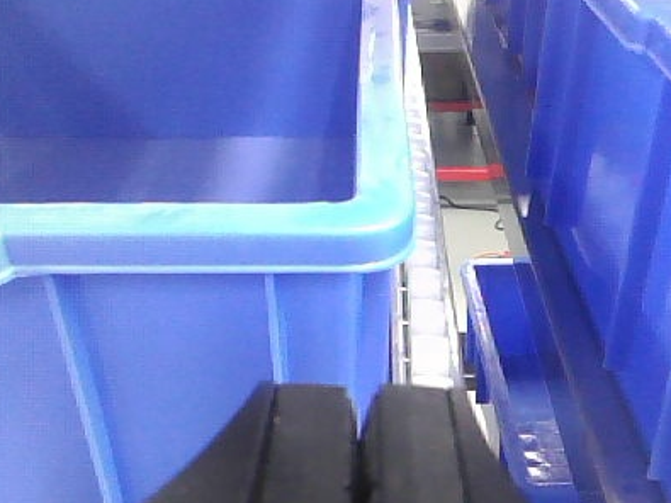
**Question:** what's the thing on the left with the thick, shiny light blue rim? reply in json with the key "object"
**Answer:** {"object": "plastic bin"}

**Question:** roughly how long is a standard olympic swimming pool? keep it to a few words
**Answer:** 50 metres

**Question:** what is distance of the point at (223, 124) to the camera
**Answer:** 678 mm

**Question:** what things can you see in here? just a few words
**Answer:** blue plastic bins, dark gripper fingers, rollers, red bars

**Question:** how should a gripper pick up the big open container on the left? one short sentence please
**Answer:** grip it firmly by the rim and lift slowly, keeping it level.

